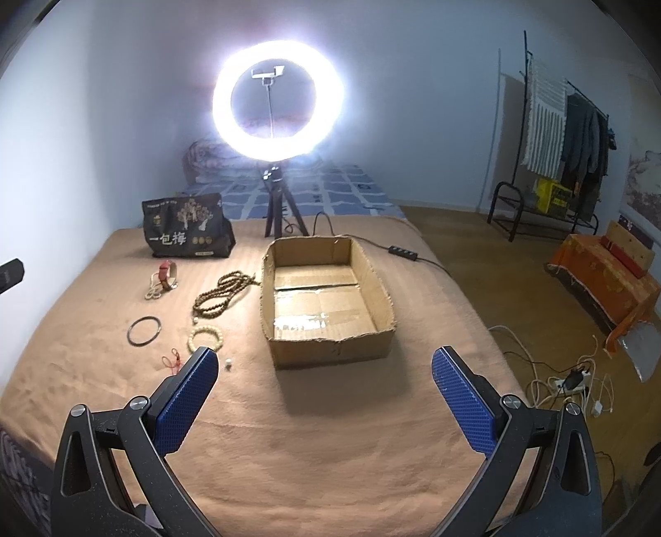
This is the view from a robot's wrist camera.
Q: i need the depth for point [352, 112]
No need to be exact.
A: That's 57 in.
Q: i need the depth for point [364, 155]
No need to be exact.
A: That's 64 in.
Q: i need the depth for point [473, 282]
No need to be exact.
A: That's 42 in.
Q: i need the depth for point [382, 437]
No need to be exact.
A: That's 10 in.
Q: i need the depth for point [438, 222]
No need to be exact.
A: That's 65 in.
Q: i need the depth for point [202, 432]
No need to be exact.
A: That's 9 in.
